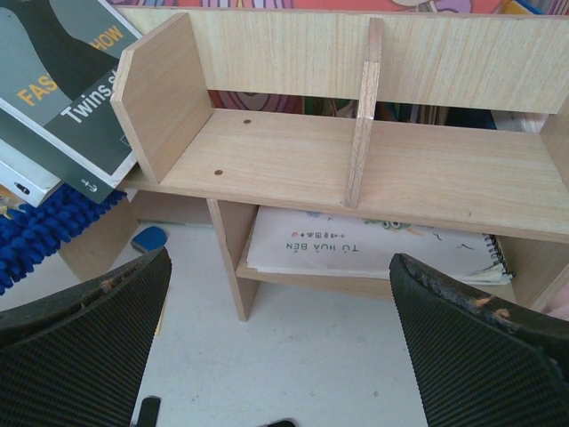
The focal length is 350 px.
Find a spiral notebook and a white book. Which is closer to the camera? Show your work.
Spiral notebook: pixel (293, 242), depth ~ 42.3 cm
White book: pixel (22, 175), depth ~ 28.9 cm
Comparison: 28.9 < 42.3
Answer: white book
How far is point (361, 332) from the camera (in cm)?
48.4
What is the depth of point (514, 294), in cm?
37.5
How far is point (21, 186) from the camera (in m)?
0.297
